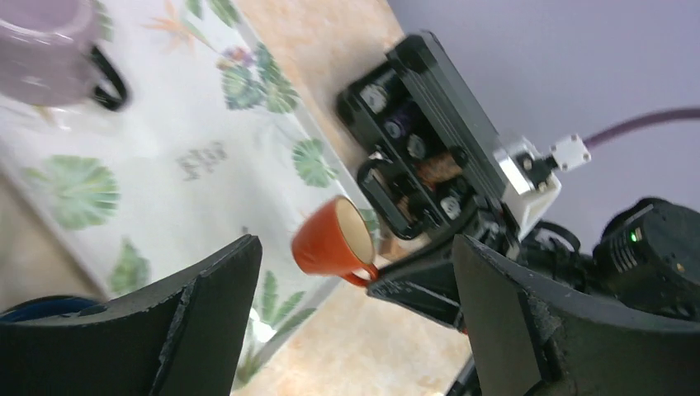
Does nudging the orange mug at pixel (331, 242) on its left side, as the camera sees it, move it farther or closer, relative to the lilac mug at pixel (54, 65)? Farther.
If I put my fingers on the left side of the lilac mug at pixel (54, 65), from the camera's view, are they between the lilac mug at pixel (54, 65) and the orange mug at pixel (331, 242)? No.
